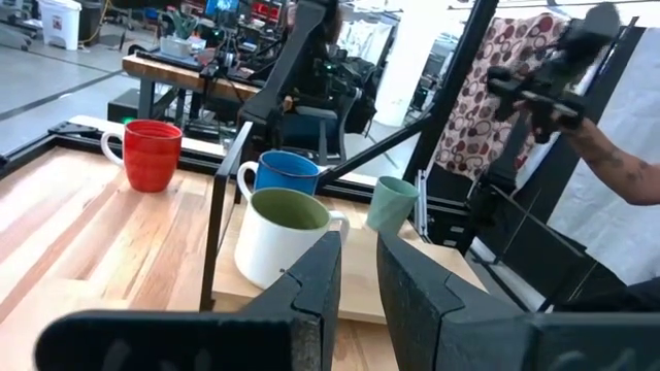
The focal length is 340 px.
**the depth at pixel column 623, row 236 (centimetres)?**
189 centimetres

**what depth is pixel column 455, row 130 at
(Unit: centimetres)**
310 centimetres

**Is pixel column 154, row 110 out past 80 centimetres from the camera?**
yes

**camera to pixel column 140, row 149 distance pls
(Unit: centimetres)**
53 centimetres

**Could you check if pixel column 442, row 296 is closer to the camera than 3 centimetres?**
no

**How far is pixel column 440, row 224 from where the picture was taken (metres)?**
0.87 metres

